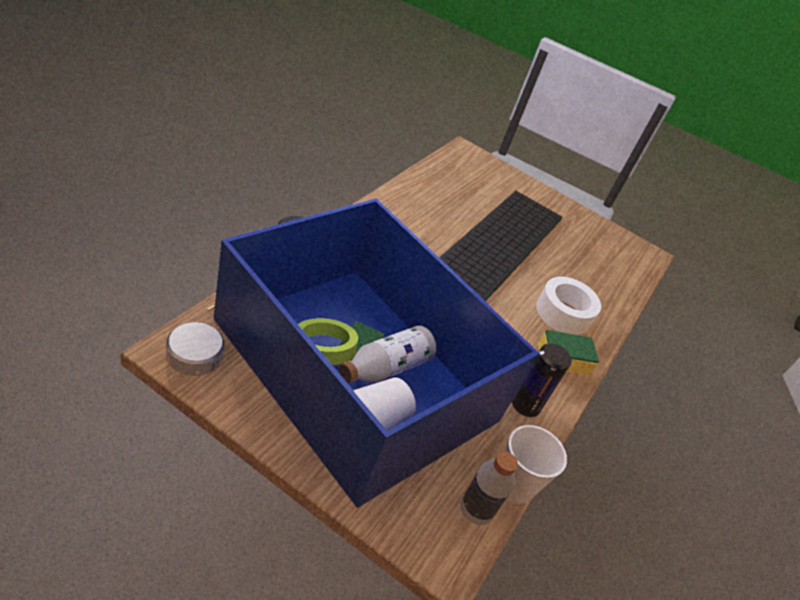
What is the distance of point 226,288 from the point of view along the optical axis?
1.060 metres

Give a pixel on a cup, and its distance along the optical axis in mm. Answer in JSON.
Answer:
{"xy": [535, 458], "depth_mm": 1042}

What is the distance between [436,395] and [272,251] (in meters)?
0.354

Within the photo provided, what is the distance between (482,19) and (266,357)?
3.727m

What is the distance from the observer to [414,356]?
1091 millimetres

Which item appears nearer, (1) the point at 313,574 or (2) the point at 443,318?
(2) the point at 443,318

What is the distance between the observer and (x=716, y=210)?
11.156 ft

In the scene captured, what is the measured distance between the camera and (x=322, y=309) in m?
1.211

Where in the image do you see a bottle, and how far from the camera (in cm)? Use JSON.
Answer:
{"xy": [489, 489], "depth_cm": 92.7}

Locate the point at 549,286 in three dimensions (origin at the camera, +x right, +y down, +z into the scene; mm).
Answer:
(292, -26, 1351)

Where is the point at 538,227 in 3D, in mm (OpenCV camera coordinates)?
(311, -163, 1552)

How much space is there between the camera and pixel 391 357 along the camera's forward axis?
1.060 metres

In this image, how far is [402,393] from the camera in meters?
1.015

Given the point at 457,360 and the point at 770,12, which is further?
the point at 770,12

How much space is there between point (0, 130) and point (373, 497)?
2199 mm

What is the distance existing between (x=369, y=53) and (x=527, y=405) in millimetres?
2981

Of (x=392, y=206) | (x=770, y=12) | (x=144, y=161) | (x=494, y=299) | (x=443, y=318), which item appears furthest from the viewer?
(x=770, y=12)

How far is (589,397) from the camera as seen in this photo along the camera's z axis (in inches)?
48.29

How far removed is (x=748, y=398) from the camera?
2428mm
